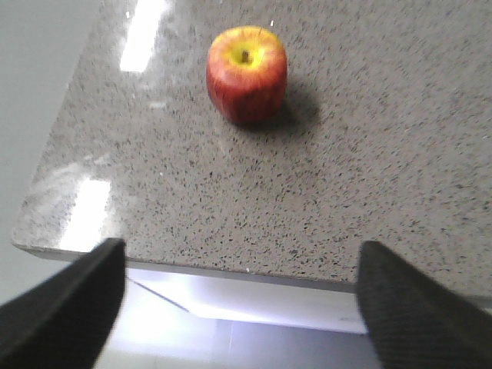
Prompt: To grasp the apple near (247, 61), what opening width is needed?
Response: Roughly 2.4 inches.

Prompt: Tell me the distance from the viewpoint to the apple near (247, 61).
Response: Roughly 11.5 inches.

